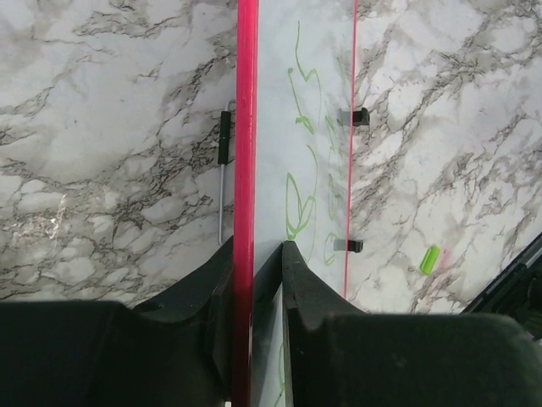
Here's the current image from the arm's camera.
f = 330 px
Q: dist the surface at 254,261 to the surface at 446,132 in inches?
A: 18.2 inches
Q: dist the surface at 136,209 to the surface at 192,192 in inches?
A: 2.2 inches
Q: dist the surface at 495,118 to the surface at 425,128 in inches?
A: 6.0 inches
